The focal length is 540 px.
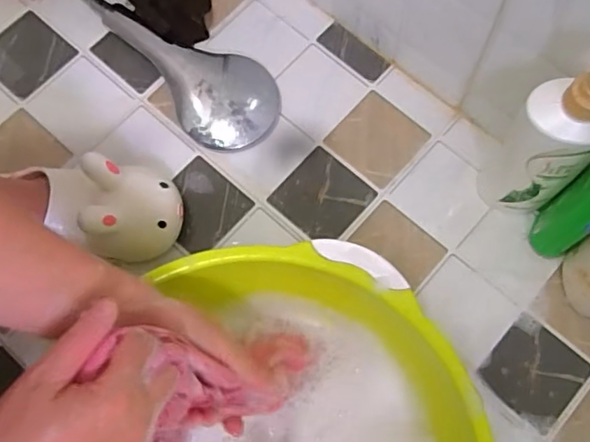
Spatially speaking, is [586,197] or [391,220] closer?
[586,197]

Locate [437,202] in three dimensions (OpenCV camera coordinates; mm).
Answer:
(164, -21, 620)

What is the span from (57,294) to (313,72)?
0.445 metres

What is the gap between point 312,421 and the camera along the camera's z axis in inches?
20.27

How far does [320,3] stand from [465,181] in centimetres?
29.2

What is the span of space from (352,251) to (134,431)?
0.731 ft

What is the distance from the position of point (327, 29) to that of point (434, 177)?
238 millimetres

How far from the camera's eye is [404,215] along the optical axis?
2.038ft

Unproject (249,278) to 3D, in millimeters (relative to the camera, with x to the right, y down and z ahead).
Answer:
(-40, 53, 490)

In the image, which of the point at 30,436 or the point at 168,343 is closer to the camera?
the point at 30,436

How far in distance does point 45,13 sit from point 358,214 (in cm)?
49.4

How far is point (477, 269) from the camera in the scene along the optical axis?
59.2 cm

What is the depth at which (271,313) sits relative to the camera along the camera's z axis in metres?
0.557

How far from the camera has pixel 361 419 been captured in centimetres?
51.2

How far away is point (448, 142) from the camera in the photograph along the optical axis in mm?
646

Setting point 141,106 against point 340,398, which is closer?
point 340,398

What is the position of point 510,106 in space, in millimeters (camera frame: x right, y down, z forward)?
(228, -120, 570)

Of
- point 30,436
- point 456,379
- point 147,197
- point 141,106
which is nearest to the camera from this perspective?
point 30,436

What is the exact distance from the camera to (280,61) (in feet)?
2.285

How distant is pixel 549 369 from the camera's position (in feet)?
1.827

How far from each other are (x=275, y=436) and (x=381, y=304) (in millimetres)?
174

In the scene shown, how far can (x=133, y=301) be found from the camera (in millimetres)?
387

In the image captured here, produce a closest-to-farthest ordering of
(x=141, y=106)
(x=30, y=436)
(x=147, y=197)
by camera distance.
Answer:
(x=30, y=436), (x=147, y=197), (x=141, y=106)
